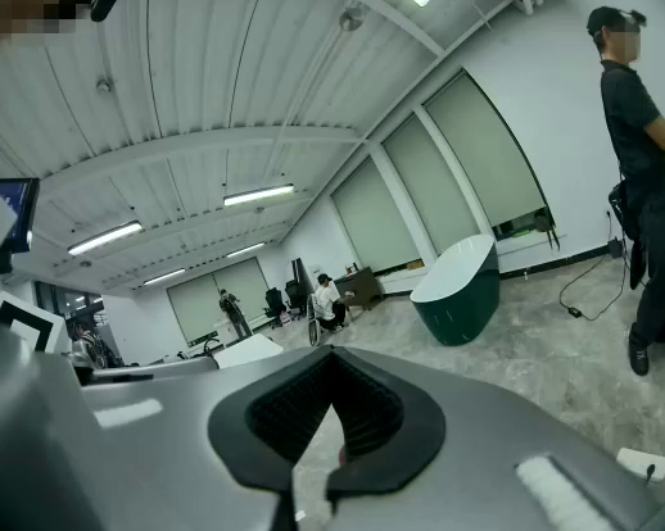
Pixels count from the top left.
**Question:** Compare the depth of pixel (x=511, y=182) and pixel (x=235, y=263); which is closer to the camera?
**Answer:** pixel (x=511, y=182)

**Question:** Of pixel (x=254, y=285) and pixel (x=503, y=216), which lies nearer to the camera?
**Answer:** pixel (x=503, y=216)

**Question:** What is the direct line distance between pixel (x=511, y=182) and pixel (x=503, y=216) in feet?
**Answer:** 1.3 ft

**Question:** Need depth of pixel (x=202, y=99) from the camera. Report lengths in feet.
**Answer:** 3.8 ft

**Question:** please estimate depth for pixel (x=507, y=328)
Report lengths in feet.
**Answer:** 4.0 ft

